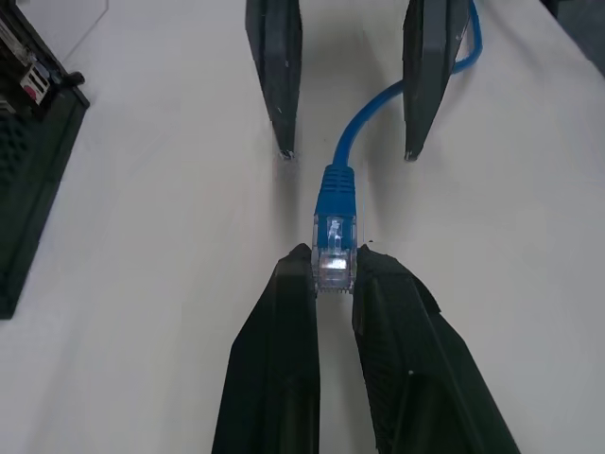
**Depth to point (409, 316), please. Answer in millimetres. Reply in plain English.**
Roughly 69 mm from the viewpoint.

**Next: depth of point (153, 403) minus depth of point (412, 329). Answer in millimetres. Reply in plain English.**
67 mm, approximately.

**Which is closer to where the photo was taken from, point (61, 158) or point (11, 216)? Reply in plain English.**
Point (11, 216) is nearer.

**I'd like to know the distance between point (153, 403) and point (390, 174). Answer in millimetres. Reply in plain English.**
They're about 136 mm apart.

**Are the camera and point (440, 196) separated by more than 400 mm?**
no

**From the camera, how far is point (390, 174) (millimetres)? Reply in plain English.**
Close to 173 mm.

